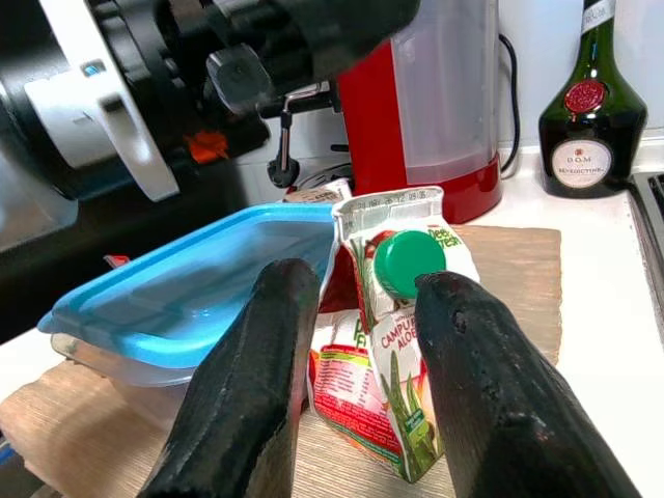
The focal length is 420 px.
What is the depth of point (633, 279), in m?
0.31
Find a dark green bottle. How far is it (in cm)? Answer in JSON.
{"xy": [585, 108], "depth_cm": 44.1}
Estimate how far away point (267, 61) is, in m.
0.12
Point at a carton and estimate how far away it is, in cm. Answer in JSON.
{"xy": [389, 342], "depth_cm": 17.7}
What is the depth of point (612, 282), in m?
0.31
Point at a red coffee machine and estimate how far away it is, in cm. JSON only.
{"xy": [437, 114], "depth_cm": 42.6}
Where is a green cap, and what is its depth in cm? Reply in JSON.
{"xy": [407, 263], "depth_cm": 17.5}
